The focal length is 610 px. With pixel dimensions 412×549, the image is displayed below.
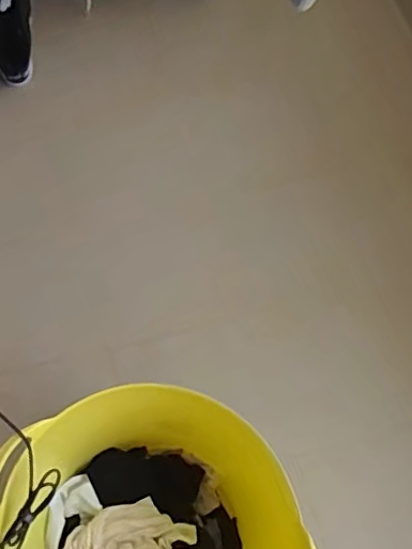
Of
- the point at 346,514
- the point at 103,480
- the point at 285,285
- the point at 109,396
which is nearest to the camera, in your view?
the point at 109,396

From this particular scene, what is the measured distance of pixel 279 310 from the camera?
1.265 m

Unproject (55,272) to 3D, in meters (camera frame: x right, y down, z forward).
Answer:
(-0.313, -0.003, 1.247)

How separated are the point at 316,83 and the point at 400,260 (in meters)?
0.408

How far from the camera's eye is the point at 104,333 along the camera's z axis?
3.837 ft

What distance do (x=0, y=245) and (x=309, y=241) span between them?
651mm

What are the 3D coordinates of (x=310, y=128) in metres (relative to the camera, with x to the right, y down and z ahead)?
(0.218, -0.304, 1.348)

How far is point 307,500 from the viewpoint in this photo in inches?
45.71

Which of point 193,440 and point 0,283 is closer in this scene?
point 193,440

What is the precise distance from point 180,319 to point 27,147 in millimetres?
505

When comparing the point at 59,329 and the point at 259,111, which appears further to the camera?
the point at 259,111

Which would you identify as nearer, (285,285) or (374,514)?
(374,514)

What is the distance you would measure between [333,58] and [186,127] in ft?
1.076

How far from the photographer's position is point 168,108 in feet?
4.430

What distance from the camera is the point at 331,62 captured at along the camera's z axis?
1.335 metres

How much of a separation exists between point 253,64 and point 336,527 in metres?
0.949

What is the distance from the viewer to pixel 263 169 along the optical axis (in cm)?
134.9

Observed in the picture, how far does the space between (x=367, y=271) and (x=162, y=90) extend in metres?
0.580

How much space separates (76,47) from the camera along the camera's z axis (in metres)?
1.337

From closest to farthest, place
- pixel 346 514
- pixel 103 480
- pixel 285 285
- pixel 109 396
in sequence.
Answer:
1. pixel 109 396
2. pixel 103 480
3. pixel 346 514
4. pixel 285 285

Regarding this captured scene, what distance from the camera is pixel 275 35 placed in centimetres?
132.8

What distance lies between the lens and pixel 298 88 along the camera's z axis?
1.344 meters

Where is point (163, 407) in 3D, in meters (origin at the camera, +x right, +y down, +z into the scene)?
(-0.065, 0.203, 0.914)
